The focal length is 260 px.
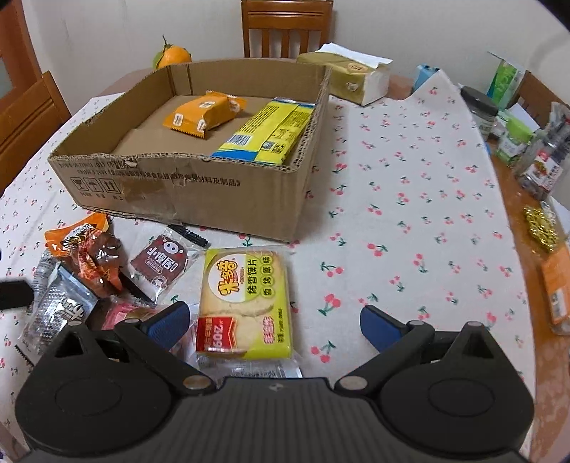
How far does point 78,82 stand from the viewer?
1169 mm

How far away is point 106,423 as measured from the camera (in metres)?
0.036

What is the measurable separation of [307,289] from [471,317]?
0.144 m

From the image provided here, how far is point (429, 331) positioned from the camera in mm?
78

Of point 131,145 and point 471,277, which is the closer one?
point 471,277

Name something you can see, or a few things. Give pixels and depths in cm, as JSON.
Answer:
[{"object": "small dark-red pork snack", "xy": [162, 264], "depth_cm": 19.9}, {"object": "long yellow-and-blue packet", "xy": [271, 131], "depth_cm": 25.1}, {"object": "cherry-print tablecloth", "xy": [409, 199], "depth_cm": 24.3}, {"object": "tissue pack", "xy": [351, 76], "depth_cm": 32.3}, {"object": "cardboard box", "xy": [185, 192], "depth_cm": 18.5}, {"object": "orange packet", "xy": [202, 115], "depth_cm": 26.0}]

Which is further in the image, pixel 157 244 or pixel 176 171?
pixel 157 244

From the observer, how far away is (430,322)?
172mm

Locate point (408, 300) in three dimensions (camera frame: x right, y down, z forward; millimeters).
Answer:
(102, 44, 184)

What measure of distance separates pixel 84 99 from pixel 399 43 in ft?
6.424

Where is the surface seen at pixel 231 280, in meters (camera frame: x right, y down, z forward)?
(-0.029, 0.024, 0.172)

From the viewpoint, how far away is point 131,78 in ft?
1.658

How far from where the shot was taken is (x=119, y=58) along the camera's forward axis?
1.043 metres

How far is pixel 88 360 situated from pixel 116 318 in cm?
12.7

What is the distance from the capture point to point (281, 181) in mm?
158

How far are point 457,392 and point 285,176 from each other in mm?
138

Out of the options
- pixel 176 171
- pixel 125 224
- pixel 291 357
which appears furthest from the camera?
pixel 125 224

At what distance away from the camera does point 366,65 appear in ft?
1.080
